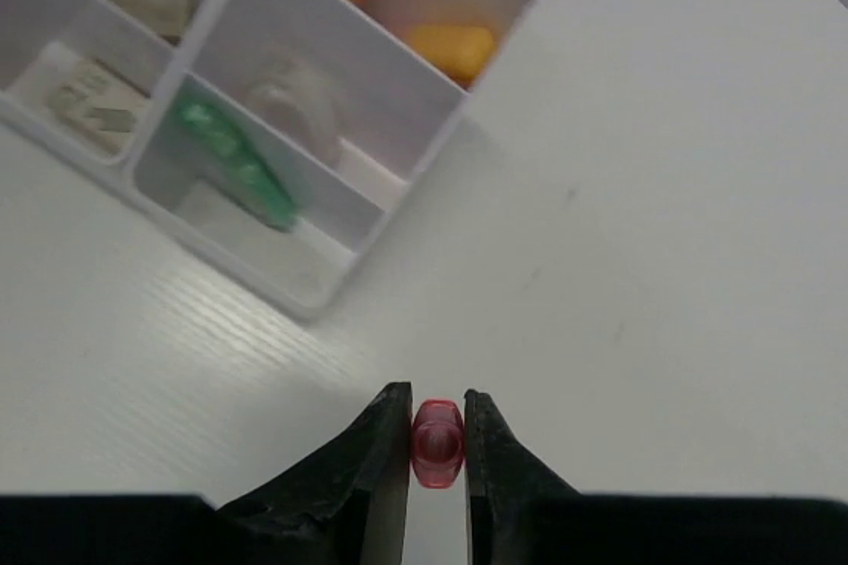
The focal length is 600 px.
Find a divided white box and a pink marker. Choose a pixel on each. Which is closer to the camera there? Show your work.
Divided white box: pixel (43, 17), depth ≈ 26.0 cm
Pink marker: pixel (439, 428), depth ≈ 15.3 cm
Comparison: 15.3 < 26.0
Answer: pink marker
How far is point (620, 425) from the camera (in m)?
0.361
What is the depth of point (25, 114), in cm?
22.9
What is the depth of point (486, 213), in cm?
34.9
